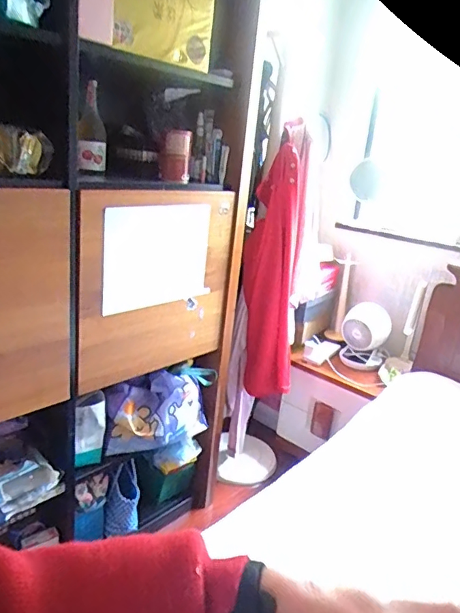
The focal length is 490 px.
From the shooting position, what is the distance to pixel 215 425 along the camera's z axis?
6.748 feet

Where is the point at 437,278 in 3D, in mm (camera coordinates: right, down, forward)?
(961, -130, 2288)

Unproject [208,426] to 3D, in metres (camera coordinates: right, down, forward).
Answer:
(-0.088, 0.497, 2.019)

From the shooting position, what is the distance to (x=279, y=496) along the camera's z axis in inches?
55.60

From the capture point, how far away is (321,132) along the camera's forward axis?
91.95 inches

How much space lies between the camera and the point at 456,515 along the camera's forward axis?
4.673ft

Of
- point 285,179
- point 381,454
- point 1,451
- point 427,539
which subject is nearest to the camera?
point 427,539

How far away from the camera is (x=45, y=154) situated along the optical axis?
119.9 centimetres

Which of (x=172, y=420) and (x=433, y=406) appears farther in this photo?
(x=433, y=406)

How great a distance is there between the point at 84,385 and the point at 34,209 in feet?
1.81

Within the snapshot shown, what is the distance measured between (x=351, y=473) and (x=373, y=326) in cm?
102.4

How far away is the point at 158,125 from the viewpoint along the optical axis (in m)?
1.71

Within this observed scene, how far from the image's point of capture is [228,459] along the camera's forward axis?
96.29 inches

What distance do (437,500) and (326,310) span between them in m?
1.34

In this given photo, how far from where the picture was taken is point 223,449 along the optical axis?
2.46 metres

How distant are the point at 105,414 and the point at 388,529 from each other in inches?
37.21

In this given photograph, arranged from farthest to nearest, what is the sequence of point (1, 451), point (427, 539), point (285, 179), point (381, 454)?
1. point (285, 179)
2. point (381, 454)
3. point (1, 451)
4. point (427, 539)

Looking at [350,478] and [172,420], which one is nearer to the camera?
[350,478]

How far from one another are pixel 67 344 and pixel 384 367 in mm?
1622

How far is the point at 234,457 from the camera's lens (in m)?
2.44

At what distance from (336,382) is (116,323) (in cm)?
129.6

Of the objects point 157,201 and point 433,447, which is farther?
point 433,447

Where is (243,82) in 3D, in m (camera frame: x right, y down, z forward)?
(0.043, -0.707, 1.564)
